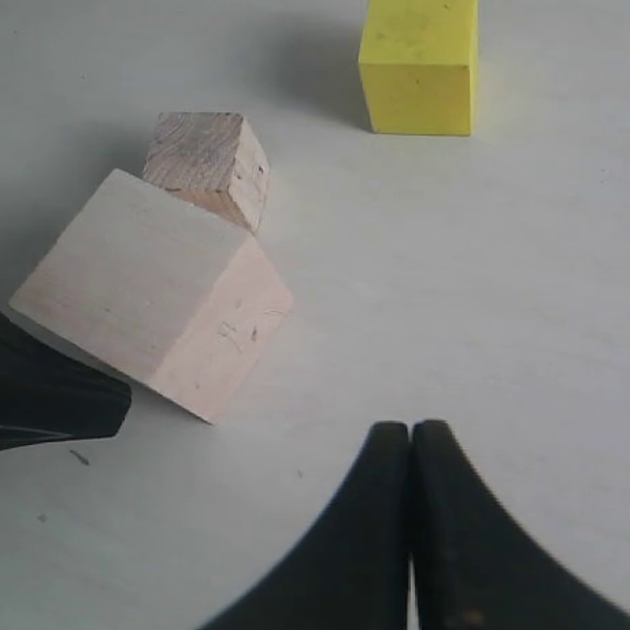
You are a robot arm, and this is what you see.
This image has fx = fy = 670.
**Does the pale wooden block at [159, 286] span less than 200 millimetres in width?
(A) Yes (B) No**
A

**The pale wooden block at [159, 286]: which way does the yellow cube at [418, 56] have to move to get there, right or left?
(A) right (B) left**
B

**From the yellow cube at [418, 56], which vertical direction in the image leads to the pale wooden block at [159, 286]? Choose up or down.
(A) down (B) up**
A

